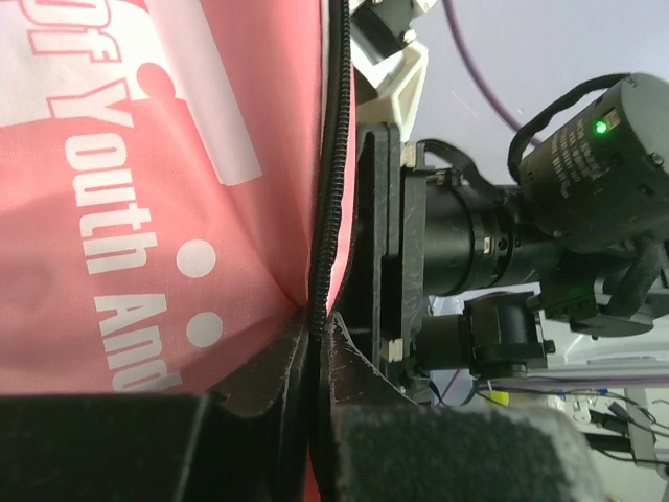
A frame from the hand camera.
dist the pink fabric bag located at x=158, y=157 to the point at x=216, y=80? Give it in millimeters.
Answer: 33 mm or so.
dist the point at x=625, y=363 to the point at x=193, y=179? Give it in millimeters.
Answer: 716 mm or so.
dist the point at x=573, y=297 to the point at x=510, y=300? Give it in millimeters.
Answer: 193 mm or so.
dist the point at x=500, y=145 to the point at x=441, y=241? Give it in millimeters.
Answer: 523 mm or so.
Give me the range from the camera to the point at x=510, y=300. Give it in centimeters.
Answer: Approximately 41.0 cm.
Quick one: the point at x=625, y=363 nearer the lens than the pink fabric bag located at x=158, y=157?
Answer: no
